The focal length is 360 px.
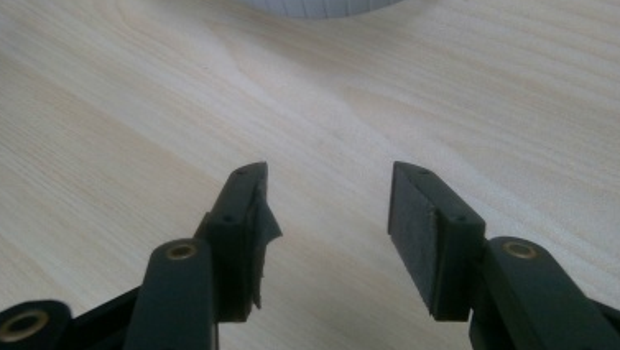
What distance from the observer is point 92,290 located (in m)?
0.16

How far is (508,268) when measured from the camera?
0.213ft

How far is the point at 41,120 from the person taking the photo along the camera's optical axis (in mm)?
191

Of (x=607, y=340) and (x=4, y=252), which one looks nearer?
(x=607, y=340)

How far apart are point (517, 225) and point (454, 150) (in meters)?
0.04

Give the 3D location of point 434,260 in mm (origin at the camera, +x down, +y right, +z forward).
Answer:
(18, 26, 76)

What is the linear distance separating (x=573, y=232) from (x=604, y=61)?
0.07m

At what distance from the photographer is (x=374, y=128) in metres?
0.16

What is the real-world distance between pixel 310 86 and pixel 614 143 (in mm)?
122

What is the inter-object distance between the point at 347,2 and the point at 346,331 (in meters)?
0.14

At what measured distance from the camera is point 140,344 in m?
0.05

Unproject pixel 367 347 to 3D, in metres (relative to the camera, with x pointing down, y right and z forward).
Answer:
(0.066, 0.022, 0.140)

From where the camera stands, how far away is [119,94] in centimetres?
18.5

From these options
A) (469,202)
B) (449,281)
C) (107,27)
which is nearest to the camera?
(449,281)

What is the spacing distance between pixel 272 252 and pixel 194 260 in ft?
0.29

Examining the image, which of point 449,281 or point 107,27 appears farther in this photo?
point 107,27

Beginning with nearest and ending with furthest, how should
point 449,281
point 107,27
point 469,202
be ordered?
point 449,281
point 469,202
point 107,27

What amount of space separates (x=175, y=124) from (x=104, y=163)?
4.2cm

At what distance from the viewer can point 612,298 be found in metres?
0.13

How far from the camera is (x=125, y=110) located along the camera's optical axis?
0.18 m

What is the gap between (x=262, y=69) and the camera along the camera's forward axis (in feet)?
0.57

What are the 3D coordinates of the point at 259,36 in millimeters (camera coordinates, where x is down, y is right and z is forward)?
(-70, -26, 177)

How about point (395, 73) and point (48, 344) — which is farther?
point (395, 73)
